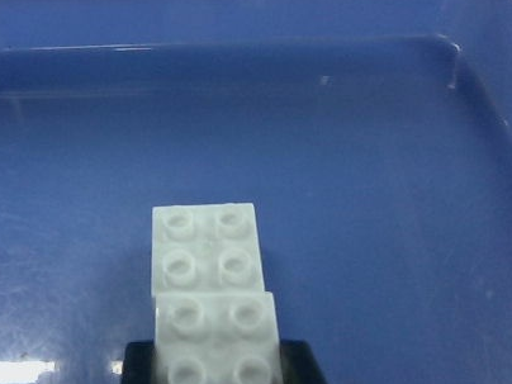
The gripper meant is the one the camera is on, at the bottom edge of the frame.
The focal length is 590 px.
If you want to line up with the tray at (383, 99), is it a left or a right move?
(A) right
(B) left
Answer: (A) right
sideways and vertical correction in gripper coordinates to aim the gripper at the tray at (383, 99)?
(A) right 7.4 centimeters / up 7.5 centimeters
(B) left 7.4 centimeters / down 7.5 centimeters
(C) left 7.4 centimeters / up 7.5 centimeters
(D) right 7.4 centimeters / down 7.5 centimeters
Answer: (A) right 7.4 centimeters / up 7.5 centimeters
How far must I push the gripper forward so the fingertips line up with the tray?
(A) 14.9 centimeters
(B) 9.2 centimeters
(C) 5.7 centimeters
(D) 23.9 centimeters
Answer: (B) 9.2 centimeters
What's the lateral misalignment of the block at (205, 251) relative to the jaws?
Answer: Left 0.2 centimeters.
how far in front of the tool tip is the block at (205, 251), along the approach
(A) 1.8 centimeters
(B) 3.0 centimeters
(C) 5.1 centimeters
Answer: (A) 1.8 centimeters
